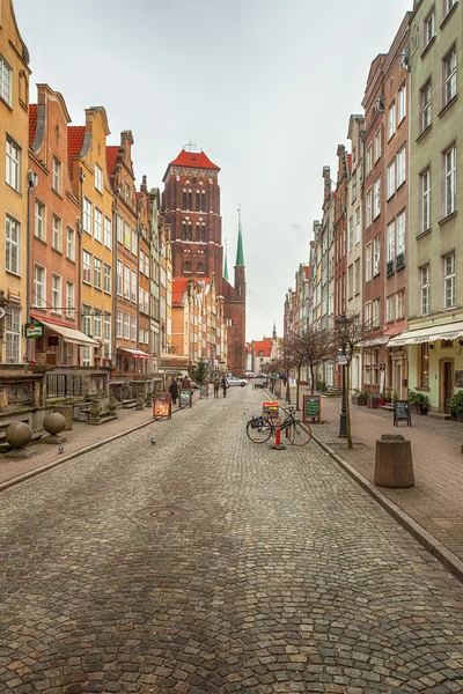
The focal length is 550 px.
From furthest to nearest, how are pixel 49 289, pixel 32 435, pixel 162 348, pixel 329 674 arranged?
pixel 162 348 → pixel 49 289 → pixel 32 435 → pixel 329 674

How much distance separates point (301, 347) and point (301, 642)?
1091 inches

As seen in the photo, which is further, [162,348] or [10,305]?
[162,348]

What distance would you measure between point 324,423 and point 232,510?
1452 cm

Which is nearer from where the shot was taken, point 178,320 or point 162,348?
point 162,348

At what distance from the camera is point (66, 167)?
98.3 feet

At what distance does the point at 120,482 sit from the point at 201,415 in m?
17.0

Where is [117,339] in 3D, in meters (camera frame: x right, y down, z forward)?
(-8.44, -0.56, 40.56)

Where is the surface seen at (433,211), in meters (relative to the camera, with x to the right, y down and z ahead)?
(9.00, -6.06, 24.42)

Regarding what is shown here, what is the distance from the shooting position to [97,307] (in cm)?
3584

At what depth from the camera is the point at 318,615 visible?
15.3 ft

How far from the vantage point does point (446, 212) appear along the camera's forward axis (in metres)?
23.2

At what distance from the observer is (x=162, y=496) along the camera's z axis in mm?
9102

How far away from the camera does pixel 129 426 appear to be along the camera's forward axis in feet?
70.0

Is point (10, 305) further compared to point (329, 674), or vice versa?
point (10, 305)

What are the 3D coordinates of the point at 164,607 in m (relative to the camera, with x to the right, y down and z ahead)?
(-0.58, 2.27, 4.76)

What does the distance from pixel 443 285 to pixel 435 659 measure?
2161cm

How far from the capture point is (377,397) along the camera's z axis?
3103 centimetres

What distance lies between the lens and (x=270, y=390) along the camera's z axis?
60.6 metres

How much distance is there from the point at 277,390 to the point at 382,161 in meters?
22.3

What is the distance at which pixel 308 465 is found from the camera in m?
12.5

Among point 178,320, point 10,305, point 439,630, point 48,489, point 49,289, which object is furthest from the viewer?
point 178,320

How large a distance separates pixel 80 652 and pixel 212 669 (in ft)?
3.28
